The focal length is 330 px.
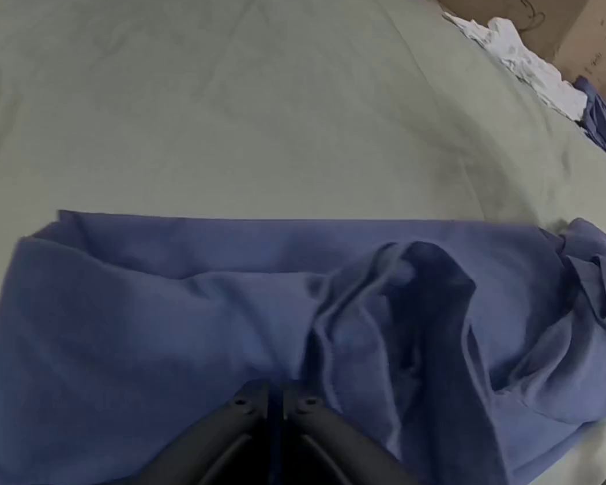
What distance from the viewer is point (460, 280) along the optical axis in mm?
140

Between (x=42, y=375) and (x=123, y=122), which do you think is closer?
(x=42, y=375)

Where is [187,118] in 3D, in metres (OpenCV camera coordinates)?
(-0.079, -0.087, 0.208)

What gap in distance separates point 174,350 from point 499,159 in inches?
12.71

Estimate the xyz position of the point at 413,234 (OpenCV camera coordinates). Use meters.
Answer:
(0.064, -0.005, 0.183)

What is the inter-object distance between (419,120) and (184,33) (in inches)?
9.84

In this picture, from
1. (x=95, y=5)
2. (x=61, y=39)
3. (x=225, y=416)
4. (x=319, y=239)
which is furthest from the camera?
(x=95, y=5)

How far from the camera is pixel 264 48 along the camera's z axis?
0.942 ft

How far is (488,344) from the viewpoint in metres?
0.153

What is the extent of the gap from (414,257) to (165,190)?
0.137m

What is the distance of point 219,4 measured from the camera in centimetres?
34.3

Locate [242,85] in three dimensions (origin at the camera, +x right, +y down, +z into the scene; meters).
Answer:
(-0.047, -0.127, 0.242)

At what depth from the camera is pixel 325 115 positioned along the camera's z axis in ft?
0.800

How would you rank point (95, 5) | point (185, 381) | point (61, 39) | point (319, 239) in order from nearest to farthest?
point (185, 381) → point (319, 239) → point (61, 39) → point (95, 5)

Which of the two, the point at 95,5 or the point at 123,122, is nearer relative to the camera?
the point at 123,122

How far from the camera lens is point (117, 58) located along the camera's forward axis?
23.4cm

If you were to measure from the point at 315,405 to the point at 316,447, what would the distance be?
0.017 meters

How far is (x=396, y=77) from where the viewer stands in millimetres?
317

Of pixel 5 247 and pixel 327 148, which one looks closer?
pixel 5 247

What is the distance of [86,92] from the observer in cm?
20.2

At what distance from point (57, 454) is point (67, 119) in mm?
212

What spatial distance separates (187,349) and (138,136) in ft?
0.474

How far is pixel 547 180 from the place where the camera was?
0.297m
